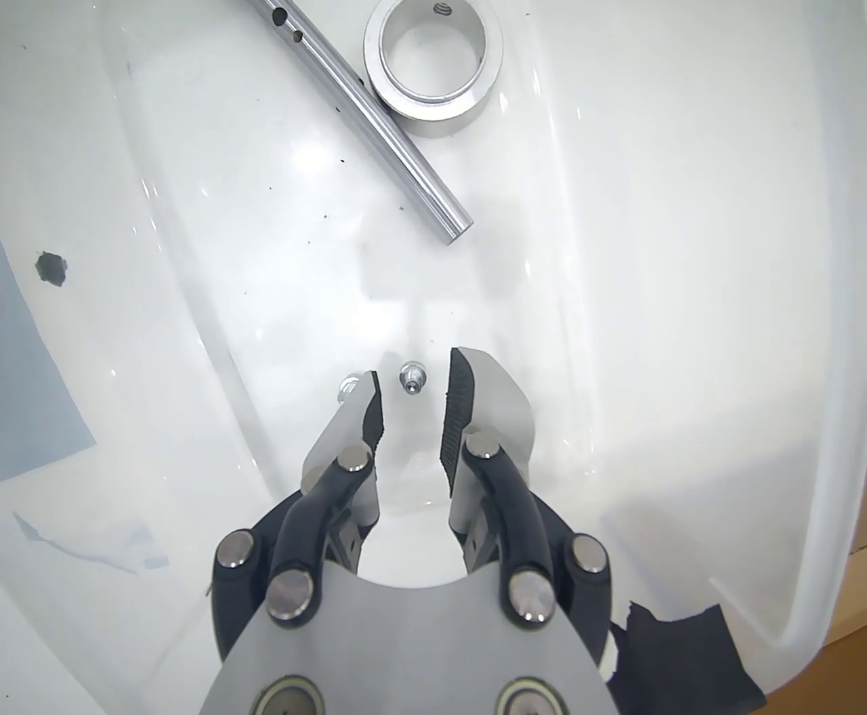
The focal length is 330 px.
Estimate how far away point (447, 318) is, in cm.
15.4
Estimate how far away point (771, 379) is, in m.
0.162
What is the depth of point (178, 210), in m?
0.140
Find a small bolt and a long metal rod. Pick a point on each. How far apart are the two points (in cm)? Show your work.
Small bolt: at (410, 377), depth: about 15.8 cm
Long metal rod: at (378, 130), depth: about 12.9 cm
Gap in the image plane: about 10.4 cm
Depth gap = 15.8 - 12.9 = 2.9 cm
Total distance = sqrt(gap in the image plane^2 + depth gap^2) = sqrt(10.4^2 + 2.9^2) = 10.8 cm
